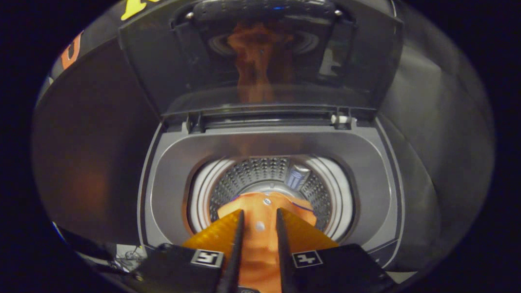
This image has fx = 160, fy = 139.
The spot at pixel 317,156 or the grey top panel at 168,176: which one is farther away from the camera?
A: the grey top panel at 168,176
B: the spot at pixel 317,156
B: the spot at pixel 317,156

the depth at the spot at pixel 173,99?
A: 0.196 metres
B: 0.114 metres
A: 0.196 metres

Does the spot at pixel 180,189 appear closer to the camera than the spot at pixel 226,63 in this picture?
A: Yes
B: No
B: No

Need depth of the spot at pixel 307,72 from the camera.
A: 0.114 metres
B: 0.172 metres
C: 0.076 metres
B: 0.172 metres

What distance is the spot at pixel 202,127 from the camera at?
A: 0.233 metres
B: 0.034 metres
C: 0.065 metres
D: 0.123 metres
A: 0.233 metres

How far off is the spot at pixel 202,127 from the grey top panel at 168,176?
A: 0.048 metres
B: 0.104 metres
B: 0.104 metres

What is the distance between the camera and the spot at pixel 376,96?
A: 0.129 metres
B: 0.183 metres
B: 0.183 metres

